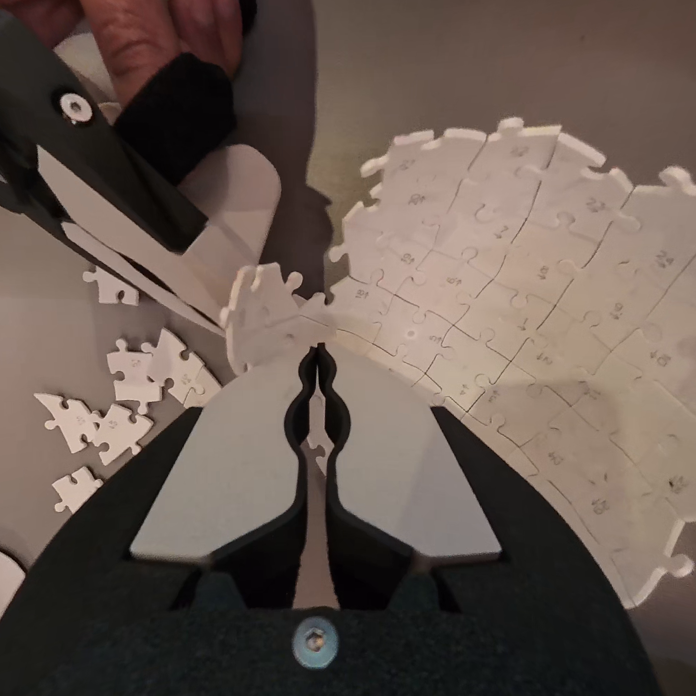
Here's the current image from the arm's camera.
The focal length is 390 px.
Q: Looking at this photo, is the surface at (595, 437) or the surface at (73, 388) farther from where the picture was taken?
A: The surface at (73, 388).
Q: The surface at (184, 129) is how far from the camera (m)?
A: 0.108 m.
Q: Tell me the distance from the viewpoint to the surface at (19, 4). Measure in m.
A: 0.110 m.
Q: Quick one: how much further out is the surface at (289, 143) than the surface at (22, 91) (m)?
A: 0.097 m.
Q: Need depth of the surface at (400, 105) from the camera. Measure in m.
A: 0.170 m.
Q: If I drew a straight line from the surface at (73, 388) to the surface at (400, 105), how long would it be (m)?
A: 0.222 m.
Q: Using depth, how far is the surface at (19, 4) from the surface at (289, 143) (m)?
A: 0.095 m.
